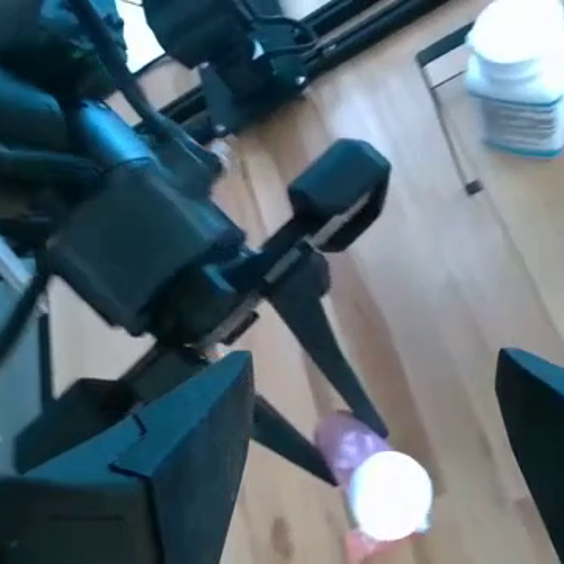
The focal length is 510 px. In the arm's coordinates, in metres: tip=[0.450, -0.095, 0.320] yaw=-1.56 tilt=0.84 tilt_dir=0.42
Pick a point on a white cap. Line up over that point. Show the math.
White cap: at (392, 483)
Going straight down, the gripper lands at: (495, 440)
Error right in the picture ≈ -0.017 m
Error up in the picture ≈ -0.022 m
Picture right, in the arm's axes = (cos(yaw), sin(yaw)) = (cos(-1.56), sin(-1.56)) = (0.011, -1.000)
Picture up, in the arm's axes = (-sin(yaw), cos(yaw)) = (1.000, 0.011)
Move = error right × picture right + error up × picture up = -0.017 × (0.011, -1.000) + (-0.022) × (1.000, 0.011) = (-0.022, 0.017) m
Goal = tip + move = (0.450, -0.095) + (-0.022, 0.017) = (0.428, -0.078) m
Length of the move = √((-0.022)² + 0.017²) = 0.028 m
Lined up to begin with (within 0.02 m)? 0.028 ≥ 0.02, so no
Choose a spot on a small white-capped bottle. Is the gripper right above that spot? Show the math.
Small white-capped bottle: at (520, 77)
Going straight down, the gripper lands at: (495, 440)
Error right in the picture ≈ 0.040 m
Error up in the picture ≈ 0.153 m
Picture right, in the arm's axes = (cos(yaw), sin(yaw)) = (cos(-1.56), sin(-1.56)) = (0.011, -1.000)
Picture up, in the arm's axes = (-sin(yaw), cos(yaw)) = (1.000, 0.011)
Move = error right × picture right + error up × picture up = 0.040 × (0.011, -1.000) + 0.153 × (1.000, 0.011) = (0.153, -0.038) m
Goal = tip + move = (0.450, -0.095) + (0.153, -0.038) = (0.603, -0.133) m
Length of the move = √(0.153² + (-0.038)²) = 0.158 m
Lined up (within 0.02 m)? 0.158 ≥ 0.02, so no
